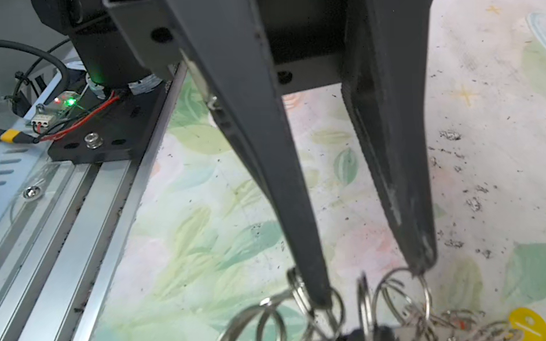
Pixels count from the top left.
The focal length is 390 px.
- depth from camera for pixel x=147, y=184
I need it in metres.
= 0.331
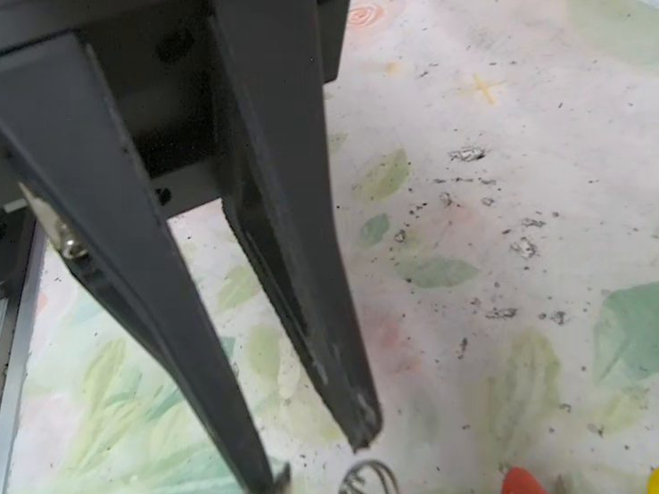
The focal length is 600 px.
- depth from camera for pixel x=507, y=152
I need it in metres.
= 0.324
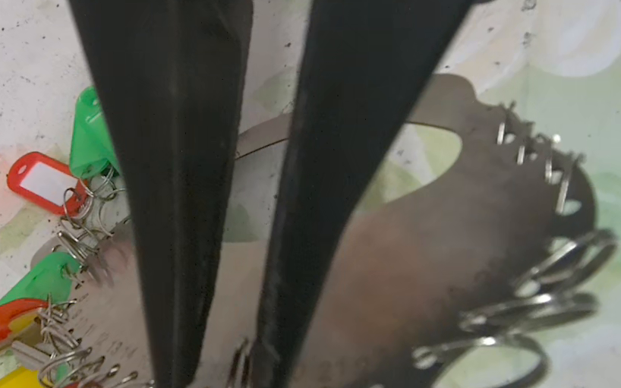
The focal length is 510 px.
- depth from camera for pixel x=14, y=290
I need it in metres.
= 0.191
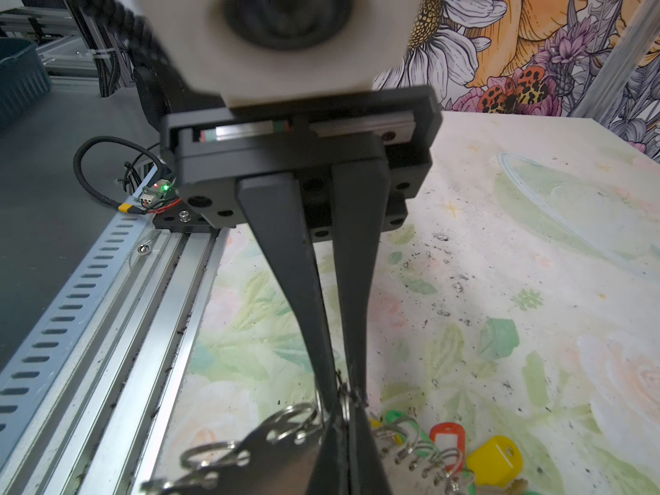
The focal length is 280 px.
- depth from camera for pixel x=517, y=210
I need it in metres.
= 0.361
